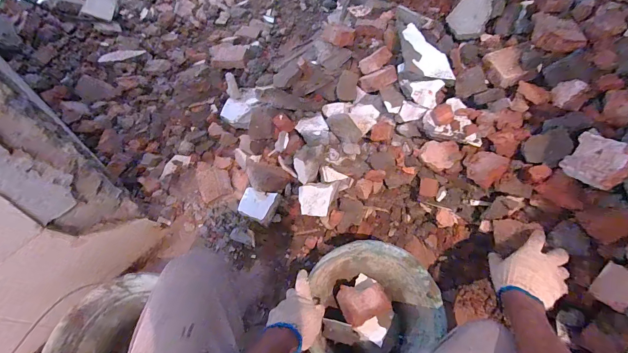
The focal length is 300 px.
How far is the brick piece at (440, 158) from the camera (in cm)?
75.4
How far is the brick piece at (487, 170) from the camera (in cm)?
70.5
